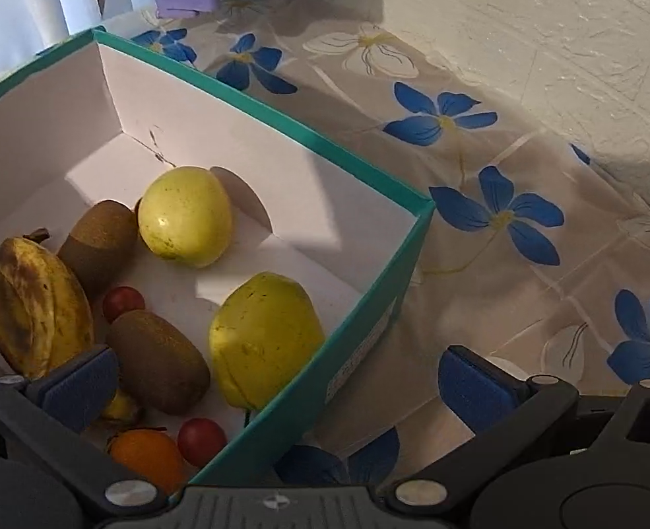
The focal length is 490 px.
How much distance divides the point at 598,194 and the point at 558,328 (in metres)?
0.139

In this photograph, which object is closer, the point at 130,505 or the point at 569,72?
the point at 130,505

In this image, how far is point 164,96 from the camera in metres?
0.315

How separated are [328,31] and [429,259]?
0.991 feet

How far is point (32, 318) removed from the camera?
22.9cm

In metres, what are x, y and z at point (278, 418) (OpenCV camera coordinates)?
(-0.017, 0.057, 0.176)

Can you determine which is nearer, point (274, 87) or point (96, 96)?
point (96, 96)

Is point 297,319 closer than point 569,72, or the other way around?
point 297,319

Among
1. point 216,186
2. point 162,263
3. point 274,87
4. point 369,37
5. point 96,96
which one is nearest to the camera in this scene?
point 216,186

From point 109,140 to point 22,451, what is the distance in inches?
15.06

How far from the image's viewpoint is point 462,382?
4.59 inches

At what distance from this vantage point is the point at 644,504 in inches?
1.97

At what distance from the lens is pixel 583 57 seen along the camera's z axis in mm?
348

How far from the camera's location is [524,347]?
0.987ft

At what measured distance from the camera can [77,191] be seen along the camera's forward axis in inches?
14.11

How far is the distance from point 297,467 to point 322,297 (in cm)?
11.1

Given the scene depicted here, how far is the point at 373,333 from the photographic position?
250 mm

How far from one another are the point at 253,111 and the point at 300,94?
0.184 metres

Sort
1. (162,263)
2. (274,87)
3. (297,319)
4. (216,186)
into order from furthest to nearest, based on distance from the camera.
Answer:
(274,87)
(162,263)
(216,186)
(297,319)

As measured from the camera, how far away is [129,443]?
0.226 m

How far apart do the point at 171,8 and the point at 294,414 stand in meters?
0.385

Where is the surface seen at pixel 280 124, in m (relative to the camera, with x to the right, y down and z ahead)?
(-0.024, -0.075, 0.258)

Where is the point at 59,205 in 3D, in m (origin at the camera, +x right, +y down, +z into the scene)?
(-0.210, -0.045, 0.349)
